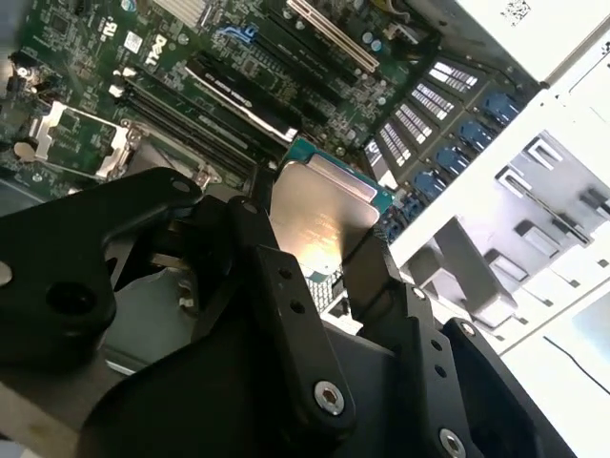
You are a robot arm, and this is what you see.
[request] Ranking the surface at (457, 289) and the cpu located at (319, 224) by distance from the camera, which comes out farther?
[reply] The surface at (457, 289).
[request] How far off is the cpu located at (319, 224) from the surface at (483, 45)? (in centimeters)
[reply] 14.7 cm.
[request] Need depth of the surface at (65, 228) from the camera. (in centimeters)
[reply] 7.4 cm.
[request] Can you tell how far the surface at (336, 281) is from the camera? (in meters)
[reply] 0.276 m.
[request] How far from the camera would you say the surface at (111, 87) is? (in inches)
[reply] 12.2 in.
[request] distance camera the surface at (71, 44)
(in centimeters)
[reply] 31.1 cm.
